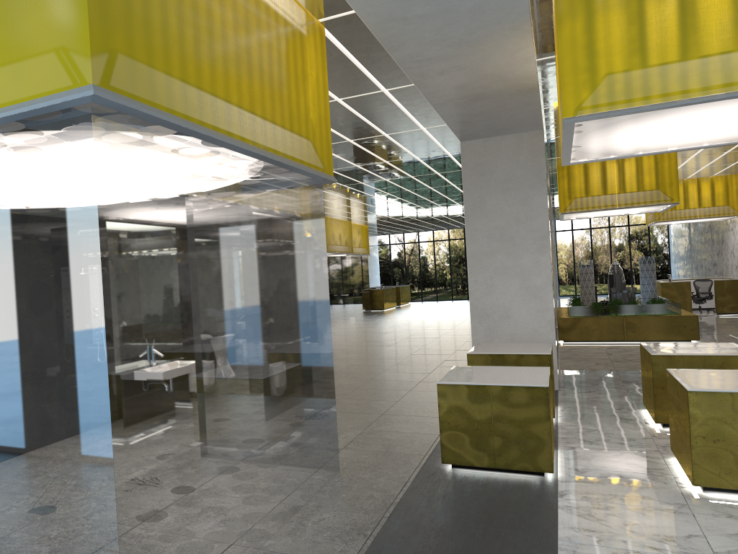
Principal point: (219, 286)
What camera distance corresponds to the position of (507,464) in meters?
7.61

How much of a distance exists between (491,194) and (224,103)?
9504 millimetres

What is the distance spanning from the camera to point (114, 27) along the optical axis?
421cm

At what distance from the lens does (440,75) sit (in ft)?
28.6

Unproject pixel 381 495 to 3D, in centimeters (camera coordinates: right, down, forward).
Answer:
(189, 246, 722)

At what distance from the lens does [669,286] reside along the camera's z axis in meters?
26.8

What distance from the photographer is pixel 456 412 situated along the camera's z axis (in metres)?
7.88

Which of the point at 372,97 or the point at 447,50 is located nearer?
the point at 447,50

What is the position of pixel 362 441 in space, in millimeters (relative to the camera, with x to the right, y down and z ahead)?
(2219, 2426, 9609)

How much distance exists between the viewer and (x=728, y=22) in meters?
5.97

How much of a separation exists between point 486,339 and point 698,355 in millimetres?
4425

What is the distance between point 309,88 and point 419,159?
11967mm

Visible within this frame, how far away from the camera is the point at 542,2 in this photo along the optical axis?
775 centimetres

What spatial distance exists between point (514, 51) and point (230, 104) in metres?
4.53

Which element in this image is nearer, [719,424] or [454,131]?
[719,424]

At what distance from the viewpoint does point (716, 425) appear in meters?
6.60

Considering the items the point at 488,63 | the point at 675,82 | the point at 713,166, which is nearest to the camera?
the point at 675,82

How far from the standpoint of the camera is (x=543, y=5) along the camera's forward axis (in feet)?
25.7

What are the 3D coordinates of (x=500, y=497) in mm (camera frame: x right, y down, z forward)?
(3178, 2391, 6977)

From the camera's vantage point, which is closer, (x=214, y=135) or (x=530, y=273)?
(x=214, y=135)

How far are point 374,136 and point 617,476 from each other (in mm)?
9553

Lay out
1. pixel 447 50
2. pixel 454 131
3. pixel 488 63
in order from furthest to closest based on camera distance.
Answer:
pixel 454 131
pixel 488 63
pixel 447 50

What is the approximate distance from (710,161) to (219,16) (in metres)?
23.9
